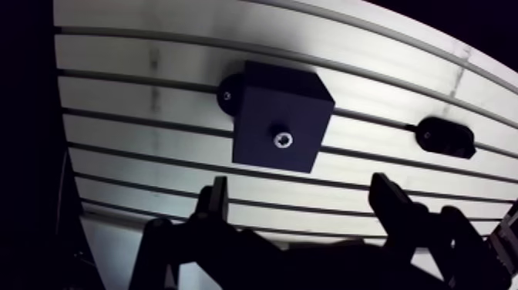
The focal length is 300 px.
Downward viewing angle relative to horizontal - 57°
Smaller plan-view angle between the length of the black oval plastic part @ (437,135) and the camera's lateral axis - 1°
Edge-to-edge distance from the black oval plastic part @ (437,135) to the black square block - 15.0 cm
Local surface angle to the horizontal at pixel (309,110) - 1°
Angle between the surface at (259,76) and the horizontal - 90°
